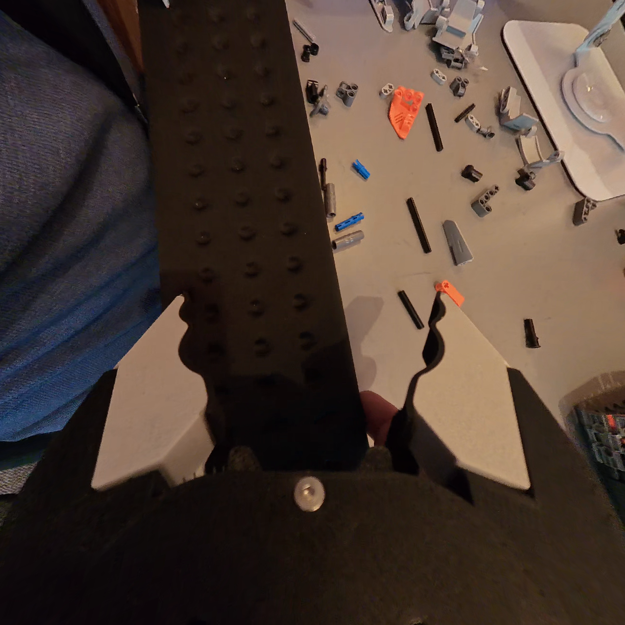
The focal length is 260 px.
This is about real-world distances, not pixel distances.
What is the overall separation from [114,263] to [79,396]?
0.09m

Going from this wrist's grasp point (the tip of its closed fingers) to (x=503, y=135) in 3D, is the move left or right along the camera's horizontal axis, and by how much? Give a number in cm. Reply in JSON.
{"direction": "right", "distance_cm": 18.9}

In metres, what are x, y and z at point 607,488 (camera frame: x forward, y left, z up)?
(0.195, -0.220, -0.131)

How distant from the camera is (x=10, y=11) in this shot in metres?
0.11

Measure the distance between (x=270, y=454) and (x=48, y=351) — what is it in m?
0.13

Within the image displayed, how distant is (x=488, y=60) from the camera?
0.28 m

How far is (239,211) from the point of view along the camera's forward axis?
153 mm

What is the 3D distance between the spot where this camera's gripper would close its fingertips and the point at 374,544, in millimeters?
122

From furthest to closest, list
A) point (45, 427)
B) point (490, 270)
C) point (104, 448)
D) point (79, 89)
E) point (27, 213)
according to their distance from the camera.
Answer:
point (490, 270), point (45, 427), point (79, 89), point (27, 213), point (104, 448)

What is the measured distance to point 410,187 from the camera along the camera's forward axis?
21.8 cm

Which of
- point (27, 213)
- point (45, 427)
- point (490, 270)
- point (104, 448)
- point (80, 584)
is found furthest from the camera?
point (490, 270)

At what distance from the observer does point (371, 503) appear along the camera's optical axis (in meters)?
0.05

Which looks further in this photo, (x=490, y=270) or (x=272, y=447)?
(x=490, y=270)

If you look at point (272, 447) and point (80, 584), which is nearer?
point (80, 584)

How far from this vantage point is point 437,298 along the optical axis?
0.12 metres

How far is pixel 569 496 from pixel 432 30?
1.279ft

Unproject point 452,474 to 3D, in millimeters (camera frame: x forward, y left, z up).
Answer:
(60, -32, -37)

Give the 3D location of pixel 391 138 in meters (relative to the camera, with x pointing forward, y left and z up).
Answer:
(0.223, -0.067, 0.148)

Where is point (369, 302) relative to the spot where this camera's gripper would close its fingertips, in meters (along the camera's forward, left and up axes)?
(0.035, -0.040, -0.008)

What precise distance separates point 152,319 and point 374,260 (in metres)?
0.16

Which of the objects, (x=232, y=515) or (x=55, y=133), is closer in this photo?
(x=232, y=515)

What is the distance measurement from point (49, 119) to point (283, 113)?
0.12m

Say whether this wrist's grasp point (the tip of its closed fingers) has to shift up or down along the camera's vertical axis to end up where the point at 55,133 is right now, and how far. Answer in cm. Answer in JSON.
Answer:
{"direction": "up", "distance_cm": 6.4}

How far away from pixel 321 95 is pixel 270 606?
0.27 meters

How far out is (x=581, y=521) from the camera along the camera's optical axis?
0.162 ft

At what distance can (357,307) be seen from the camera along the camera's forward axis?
0.18 meters

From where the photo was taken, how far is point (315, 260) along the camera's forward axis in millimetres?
155
